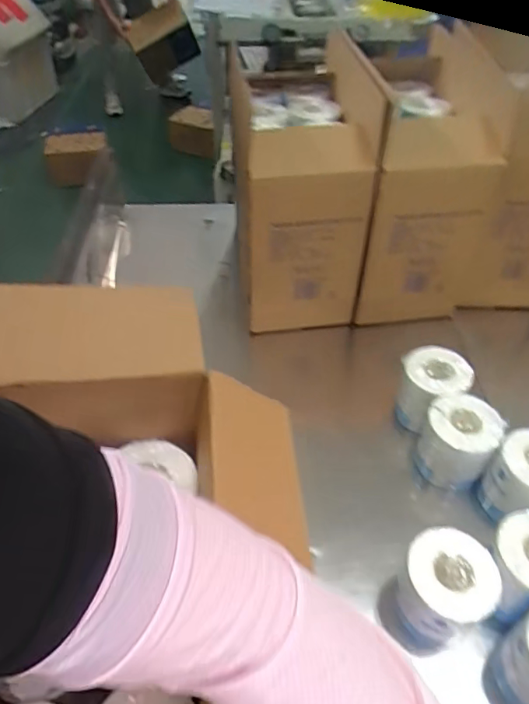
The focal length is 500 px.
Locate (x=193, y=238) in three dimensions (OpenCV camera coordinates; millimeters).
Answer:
(-180, -287, 1271)

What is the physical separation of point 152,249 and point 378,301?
0.683 meters

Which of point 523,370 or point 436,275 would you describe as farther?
point 523,370

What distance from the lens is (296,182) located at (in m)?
0.764

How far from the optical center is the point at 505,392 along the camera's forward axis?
40.61 inches

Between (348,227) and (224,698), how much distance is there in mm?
705

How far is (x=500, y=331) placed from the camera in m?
1.035

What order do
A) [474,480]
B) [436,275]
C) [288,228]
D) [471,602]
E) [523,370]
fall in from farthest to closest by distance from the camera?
[523,370], [436,275], [288,228], [474,480], [471,602]

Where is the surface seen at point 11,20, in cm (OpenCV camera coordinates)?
(-108.3, -141.9, 214.6)

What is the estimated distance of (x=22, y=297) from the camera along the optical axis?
499 mm

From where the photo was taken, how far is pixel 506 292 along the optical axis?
3.285 ft

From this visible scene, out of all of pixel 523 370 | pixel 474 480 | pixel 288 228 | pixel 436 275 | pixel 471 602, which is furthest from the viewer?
pixel 523 370

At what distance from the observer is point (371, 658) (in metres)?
0.284

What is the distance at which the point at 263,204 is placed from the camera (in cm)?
77.4

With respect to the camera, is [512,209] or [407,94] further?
[407,94]

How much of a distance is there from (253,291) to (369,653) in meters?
0.718

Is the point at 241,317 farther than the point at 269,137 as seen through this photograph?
Yes

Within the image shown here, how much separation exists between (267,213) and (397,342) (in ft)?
1.352

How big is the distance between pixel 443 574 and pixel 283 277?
534mm

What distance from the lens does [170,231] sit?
1286mm

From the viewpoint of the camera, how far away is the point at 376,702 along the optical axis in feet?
0.907

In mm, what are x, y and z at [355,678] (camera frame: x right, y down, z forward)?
(50, 179, 274)

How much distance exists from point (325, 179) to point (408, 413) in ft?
1.281
